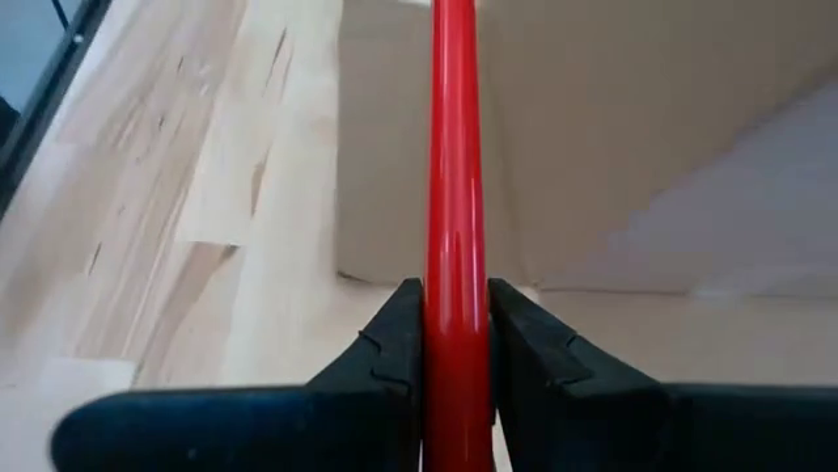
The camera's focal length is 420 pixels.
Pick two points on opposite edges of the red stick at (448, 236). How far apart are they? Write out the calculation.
True span ≈ 1.2 cm
Edge pixels: (428, 236), (482, 236)
Span in pixels = 482 − 428 = 54 px
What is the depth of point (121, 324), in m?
0.230
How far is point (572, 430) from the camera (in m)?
0.059
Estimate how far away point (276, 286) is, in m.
0.252
